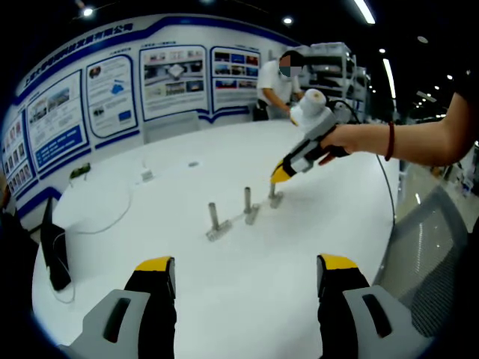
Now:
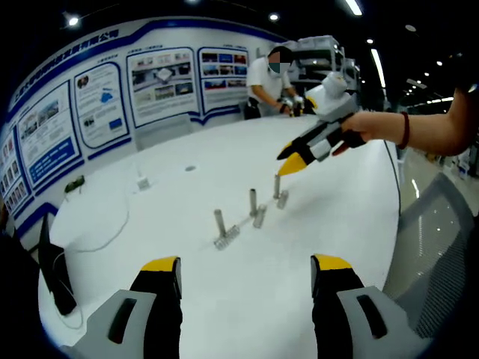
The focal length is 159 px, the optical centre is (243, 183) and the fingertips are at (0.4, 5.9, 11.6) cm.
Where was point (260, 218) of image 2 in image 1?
[252, 215]
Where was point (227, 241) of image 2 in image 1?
[219, 234]
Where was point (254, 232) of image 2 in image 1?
[246, 228]
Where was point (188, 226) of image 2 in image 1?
[185, 218]
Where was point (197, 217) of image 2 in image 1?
[194, 211]
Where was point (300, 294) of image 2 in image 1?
[296, 292]
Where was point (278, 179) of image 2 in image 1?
[273, 181]
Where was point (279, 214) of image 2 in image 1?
[272, 213]
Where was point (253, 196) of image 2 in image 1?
[247, 194]
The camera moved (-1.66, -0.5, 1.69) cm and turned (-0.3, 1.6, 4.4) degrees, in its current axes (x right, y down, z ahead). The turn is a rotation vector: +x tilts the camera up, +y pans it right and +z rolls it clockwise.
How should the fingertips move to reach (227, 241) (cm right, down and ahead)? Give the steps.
Match in image 1: (219, 234)
Lens distortion: small
Without the rotation = (219, 234) rotated by (0.3, -1.6, -4.4) degrees = (218, 235)
Parallax in x = 218 - 227 = -9 px, too small to triangulate
Estimated depth ≈ 25.8 cm
Right of the camera ≈ -2.7 cm
Down from the camera ≈ 10.0 cm
From the fingertips = (right, down, depth) - fingertips = (-2.7, 10.0, 25.8) - (0.4, 5.9, 11.6) = (-3.1, 4.1, 14.2) cm
Would closing now pinch that exact spot? no
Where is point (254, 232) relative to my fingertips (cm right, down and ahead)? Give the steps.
Match in image 1: (246, 228)
Lens distortion: small
Without the rotation = (246, 228) rotated by (0.3, -1.6, -4.4) degrees = (245, 227)
Parallax in x = 245 - 254 = -9 px, too small to triangulate
Estimated depth ≈ 27.2 cm
Right of the camera ≈ 1.9 cm
Down from the camera ≈ 8.8 cm
From the fingertips = (right, down, depth) - fingertips = (1.9, 8.8, 27.2) - (0.4, 5.9, 11.6) = (1.5, 2.9, 15.6) cm
Would closing now pinch that exact spot? no
